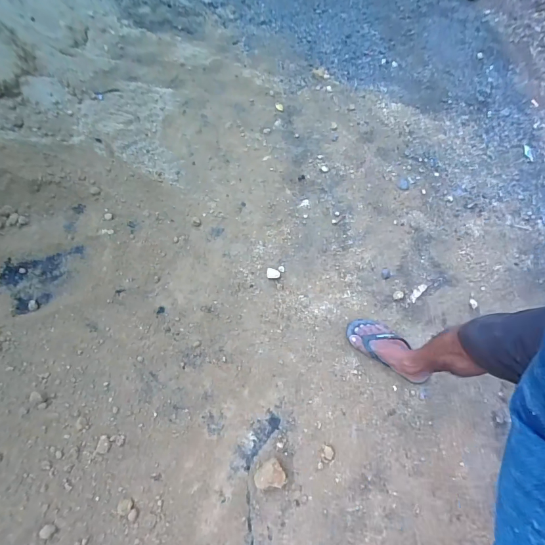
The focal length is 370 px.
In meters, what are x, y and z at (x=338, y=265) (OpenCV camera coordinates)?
(0.222, -0.023, 1.236)

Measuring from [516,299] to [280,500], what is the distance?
93.3cm

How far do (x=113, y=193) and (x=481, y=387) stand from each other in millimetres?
1349

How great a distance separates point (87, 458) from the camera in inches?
38.00

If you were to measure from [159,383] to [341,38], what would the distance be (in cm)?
173.1

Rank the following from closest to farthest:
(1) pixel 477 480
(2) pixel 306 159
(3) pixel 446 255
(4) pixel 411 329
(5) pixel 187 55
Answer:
(1) pixel 477 480 → (4) pixel 411 329 → (3) pixel 446 255 → (2) pixel 306 159 → (5) pixel 187 55

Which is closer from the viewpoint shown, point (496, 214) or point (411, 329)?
point (411, 329)

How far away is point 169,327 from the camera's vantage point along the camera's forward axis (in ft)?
3.733

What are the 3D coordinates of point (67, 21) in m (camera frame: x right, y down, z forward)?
(-0.840, -1.029, 1.507)

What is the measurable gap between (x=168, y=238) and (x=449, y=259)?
0.960 m

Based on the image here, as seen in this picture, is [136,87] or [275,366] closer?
[275,366]

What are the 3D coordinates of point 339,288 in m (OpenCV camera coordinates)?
(0.220, 0.053, 1.200)

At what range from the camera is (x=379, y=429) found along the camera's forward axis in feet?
3.329

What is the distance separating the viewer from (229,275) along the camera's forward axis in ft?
3.959

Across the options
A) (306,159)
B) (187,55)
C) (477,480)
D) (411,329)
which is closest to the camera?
(477,480)

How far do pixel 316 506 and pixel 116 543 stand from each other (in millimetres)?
499

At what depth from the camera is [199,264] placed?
1.221 m

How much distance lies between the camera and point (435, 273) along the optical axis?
122.3 centimetres

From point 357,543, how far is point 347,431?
255mm

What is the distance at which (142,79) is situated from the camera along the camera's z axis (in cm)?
151.8

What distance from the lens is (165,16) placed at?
1704mm

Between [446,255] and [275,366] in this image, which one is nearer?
[275,366]

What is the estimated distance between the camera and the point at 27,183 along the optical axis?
1.236m
